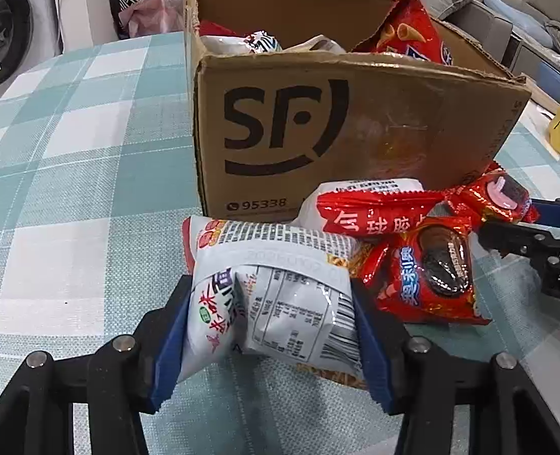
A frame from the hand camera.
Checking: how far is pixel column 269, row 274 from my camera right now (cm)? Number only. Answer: 9.9
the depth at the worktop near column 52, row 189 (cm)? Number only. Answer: 22.1
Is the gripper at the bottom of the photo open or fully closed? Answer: The gripper is open, with its two fingers apart on either side of a packet.
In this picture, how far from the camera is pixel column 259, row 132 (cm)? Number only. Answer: 15.4
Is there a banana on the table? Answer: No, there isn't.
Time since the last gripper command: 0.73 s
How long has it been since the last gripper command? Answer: It has been 0.73 s since the last gripper command.
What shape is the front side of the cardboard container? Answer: Roughly rectangular
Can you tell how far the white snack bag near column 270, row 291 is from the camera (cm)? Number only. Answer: 9.7
